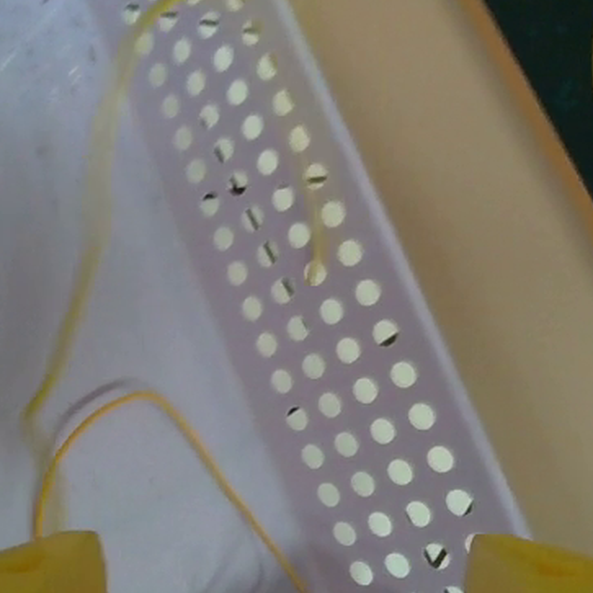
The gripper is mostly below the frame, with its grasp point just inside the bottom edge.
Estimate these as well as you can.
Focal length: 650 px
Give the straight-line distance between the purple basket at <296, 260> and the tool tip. 15 centimeters
